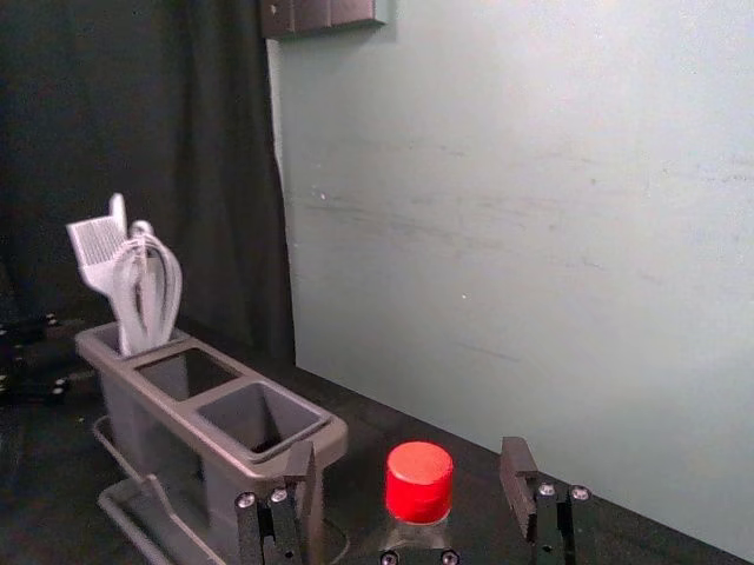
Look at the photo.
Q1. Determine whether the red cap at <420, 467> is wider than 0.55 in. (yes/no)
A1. yes

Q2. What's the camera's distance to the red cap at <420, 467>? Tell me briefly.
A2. From the viewpoint of this photo, the red cap at <420, 467> is 204 mm away.

